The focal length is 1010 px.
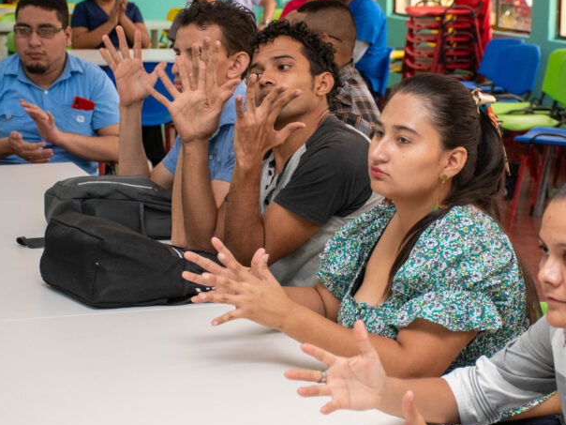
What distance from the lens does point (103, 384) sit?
1.65m

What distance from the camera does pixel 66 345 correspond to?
1.84 meters

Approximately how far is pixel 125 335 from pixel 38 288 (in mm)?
381

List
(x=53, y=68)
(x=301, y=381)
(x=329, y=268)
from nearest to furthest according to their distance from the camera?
1. (x=301, y=381)
2. (x=329, y=268)
3. (x=53, y=68)

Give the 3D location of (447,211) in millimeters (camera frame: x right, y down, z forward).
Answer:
(296, -2, 1808)

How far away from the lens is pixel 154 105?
5337 millimetres

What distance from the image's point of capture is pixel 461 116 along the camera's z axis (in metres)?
1.86

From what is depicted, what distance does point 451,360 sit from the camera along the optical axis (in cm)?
173

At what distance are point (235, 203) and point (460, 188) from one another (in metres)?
0.65

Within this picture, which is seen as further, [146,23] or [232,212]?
[146,23]

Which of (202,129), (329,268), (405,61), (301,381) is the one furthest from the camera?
(405,61)

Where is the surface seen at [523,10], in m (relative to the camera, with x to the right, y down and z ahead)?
(1.96, -1.64, 8.14)

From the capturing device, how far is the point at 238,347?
5.96ft

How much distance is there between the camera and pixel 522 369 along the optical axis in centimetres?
159

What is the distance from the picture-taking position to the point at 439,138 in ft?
6.07

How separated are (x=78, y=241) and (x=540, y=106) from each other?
477 centimetres

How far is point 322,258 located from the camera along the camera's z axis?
6.89ft

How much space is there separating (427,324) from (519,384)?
189mm

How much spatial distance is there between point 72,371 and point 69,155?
2.27 m

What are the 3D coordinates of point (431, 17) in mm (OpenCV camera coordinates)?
(1206, -1582, 8120)

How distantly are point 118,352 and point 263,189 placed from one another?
0.92 m

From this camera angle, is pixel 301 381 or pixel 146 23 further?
pixel 146 23
